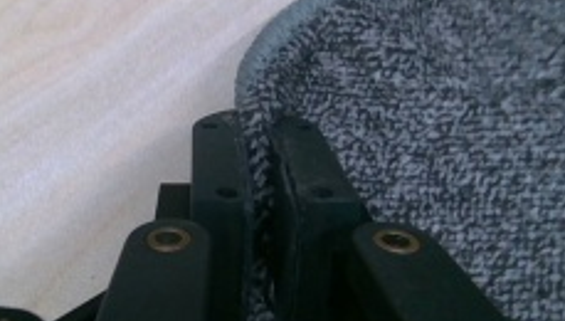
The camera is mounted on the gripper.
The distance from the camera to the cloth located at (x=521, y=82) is 11 cm.
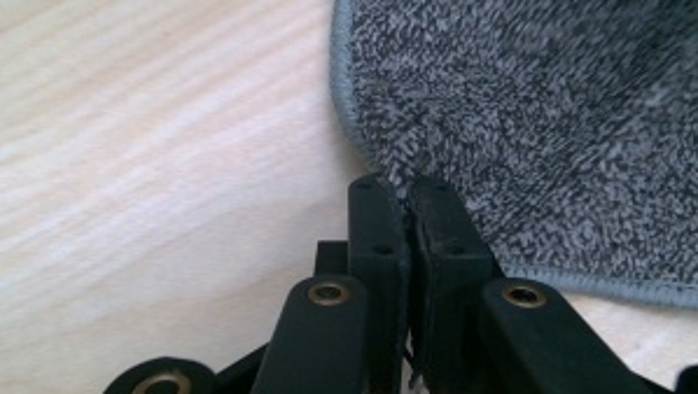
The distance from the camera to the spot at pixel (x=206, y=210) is 12 cm.
